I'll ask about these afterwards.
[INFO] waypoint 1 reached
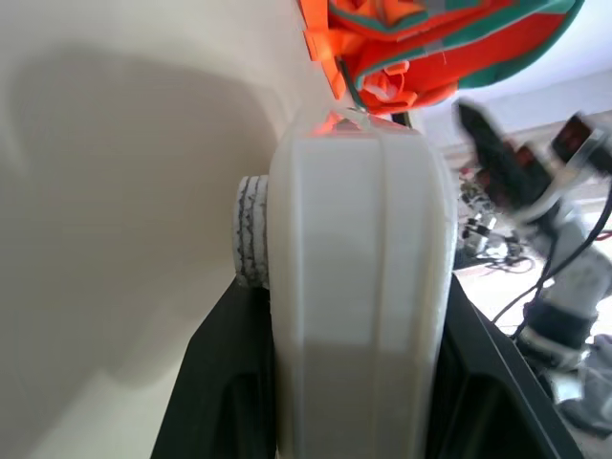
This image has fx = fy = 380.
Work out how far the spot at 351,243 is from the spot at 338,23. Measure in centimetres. ~30.1 cm.
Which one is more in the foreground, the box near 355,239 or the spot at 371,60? The box near 355,239.
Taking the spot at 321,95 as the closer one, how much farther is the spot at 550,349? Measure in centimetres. ~7.3 cm.
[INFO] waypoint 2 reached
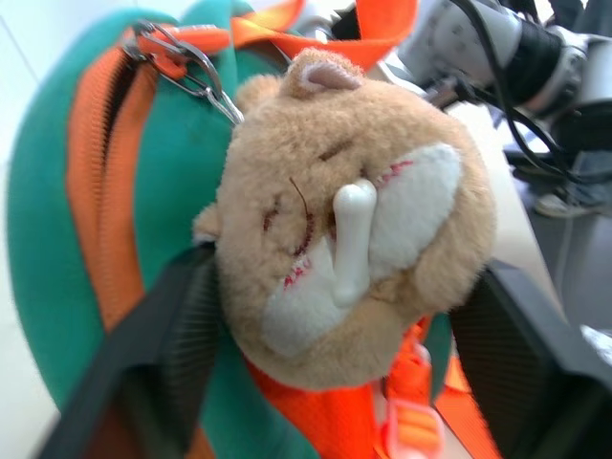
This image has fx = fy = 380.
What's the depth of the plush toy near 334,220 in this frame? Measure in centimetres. ~8.0 cm.
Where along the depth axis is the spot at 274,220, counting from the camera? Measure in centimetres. ~7.9 cm.
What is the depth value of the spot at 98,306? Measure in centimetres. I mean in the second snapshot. ~9.1 cm.
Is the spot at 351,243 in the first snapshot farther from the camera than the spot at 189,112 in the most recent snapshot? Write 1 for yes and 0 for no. 0
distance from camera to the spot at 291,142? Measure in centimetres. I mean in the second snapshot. ~8.2 cm.
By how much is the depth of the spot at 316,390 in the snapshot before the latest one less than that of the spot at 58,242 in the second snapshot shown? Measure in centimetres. 3.0 cm.
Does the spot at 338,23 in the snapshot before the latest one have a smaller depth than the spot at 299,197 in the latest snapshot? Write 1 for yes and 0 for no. 0
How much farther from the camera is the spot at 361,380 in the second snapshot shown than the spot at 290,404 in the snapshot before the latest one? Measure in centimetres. 2.4 cm.
